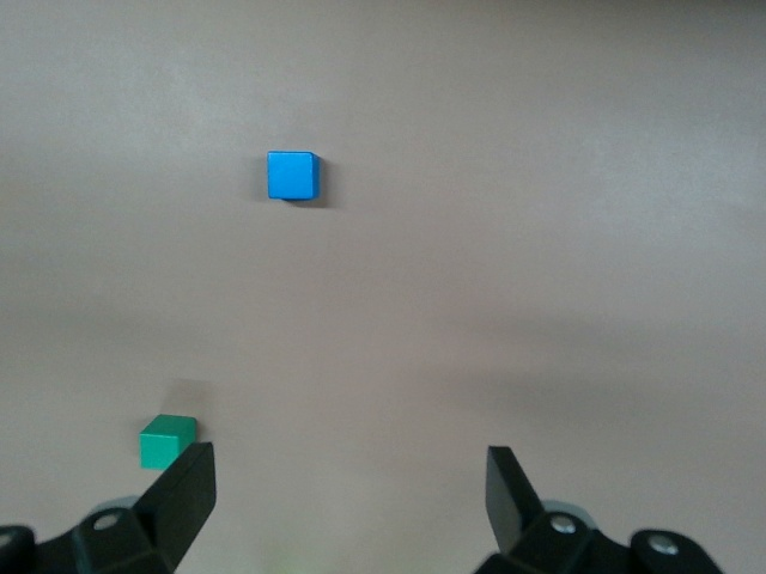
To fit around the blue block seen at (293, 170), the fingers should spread 5.4 cm.
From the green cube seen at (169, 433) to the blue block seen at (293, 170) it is 35.9 cm.
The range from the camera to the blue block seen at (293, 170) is 49.6 cm.
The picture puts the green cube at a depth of 57.1 cm.
